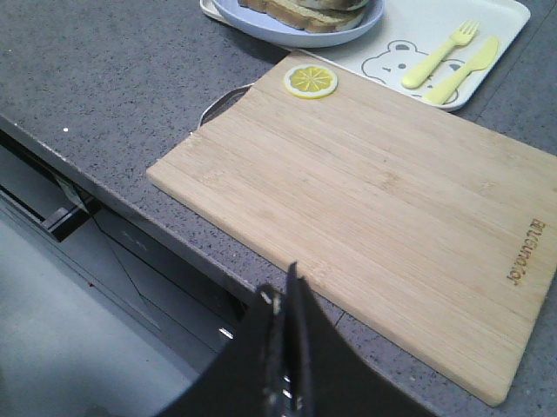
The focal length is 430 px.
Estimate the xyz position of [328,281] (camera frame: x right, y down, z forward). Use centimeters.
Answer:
(4.0, 6.3, 32.2)

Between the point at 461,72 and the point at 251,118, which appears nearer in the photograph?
the point at 251,118

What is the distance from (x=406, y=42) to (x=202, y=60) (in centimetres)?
25.1

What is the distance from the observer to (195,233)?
1.209 ft

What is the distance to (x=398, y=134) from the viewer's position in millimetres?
416

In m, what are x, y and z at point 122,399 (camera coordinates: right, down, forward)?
(-0.371, 0.485, 1.043)

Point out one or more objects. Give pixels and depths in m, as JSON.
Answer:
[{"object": "wooden board", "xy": [374, 209], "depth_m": 0.362}]

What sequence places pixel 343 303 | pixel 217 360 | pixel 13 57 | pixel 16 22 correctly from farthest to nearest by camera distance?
pixel 16 22 → pixel 13 57 → pixel 343 303 → pixel 217 360

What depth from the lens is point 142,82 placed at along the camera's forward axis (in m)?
0.493

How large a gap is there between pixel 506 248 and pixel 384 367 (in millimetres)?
136

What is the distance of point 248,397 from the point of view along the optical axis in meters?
0.065

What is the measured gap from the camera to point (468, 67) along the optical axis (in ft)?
1.623

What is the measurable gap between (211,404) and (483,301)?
297mm

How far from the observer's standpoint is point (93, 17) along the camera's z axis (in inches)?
22.66

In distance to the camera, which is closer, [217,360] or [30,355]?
[217,360]

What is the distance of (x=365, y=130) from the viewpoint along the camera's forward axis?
1.378 feet

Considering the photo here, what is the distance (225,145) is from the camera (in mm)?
409

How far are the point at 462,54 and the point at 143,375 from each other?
0.996 meters
